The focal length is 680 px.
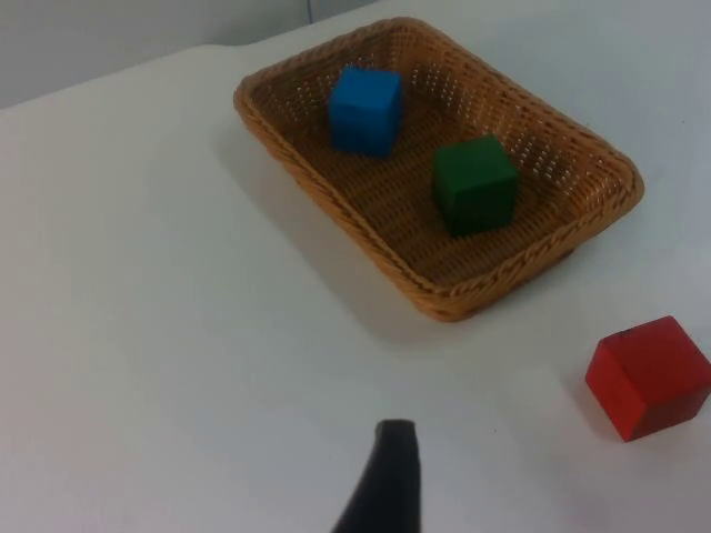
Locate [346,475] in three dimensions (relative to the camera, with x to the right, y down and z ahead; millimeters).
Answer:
(-9, 119, 415)

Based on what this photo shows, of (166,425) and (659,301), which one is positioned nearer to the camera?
(166,425)

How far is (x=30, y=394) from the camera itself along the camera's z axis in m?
0.464

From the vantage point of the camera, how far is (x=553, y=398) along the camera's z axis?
0.440m

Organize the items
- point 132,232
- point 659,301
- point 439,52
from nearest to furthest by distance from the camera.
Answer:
1. point 659,301
2. point 132,232
3. point 439,52

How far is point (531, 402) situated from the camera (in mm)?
440

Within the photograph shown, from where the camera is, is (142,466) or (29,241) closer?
(142,466)

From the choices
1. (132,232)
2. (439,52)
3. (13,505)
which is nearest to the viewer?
(13,505)

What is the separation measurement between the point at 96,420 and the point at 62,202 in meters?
0.223

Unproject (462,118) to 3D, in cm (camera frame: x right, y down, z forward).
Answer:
(8.9, -13.9, 59.1)

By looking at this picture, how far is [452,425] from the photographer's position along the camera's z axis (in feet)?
1.417

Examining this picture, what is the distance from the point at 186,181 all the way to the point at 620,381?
387 millimetres

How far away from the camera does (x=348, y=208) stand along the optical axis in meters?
0.469

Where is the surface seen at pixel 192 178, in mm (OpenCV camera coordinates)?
(-146, -88, 595)

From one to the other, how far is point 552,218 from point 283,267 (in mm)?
210

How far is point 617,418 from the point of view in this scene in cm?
41.8

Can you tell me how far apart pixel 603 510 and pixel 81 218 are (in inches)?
17.72

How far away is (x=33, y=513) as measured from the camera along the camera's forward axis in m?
0.411

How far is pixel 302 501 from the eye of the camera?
0.406 metres

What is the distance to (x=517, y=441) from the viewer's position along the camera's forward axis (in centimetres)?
42.3

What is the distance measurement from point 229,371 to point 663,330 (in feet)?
0.914

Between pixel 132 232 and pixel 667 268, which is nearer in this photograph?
pixel 667 268

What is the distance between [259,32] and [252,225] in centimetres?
30.4
